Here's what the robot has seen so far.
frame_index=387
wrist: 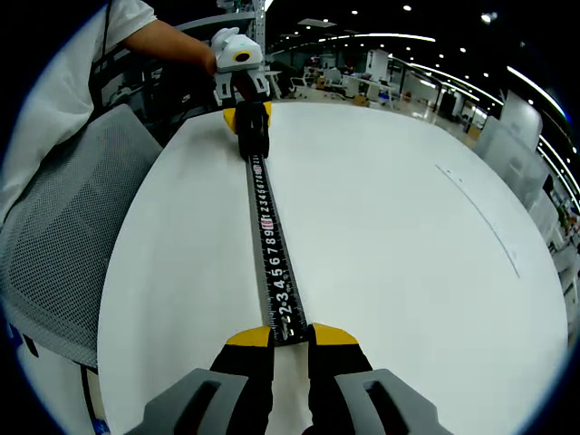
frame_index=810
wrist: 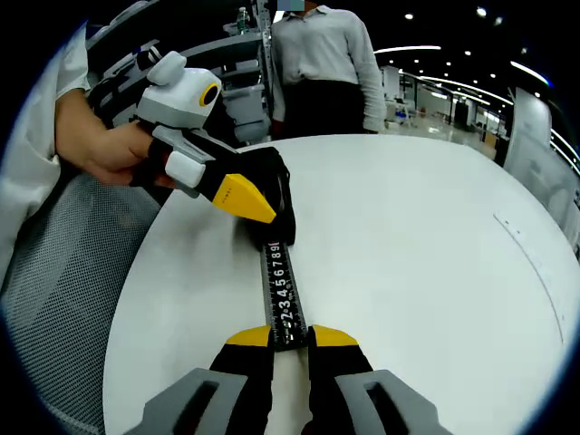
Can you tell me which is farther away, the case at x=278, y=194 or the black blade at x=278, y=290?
case
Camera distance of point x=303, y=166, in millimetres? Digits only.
367
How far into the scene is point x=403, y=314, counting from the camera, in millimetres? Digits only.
124
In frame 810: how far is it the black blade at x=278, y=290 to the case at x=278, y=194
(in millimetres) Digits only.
89
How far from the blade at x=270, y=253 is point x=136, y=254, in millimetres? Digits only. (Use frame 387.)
150
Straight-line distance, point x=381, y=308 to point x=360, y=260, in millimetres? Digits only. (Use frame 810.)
54
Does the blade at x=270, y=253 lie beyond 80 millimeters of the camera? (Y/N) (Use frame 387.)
Y.
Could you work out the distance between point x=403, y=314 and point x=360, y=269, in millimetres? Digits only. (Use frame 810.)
59
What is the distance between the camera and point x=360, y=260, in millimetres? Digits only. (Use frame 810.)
175
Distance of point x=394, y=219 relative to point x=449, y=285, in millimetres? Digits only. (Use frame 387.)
97
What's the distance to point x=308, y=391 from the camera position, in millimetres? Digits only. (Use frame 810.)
92
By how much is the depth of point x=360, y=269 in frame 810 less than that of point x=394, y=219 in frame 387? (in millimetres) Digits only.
25
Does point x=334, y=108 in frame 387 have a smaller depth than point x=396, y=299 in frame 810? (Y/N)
N.
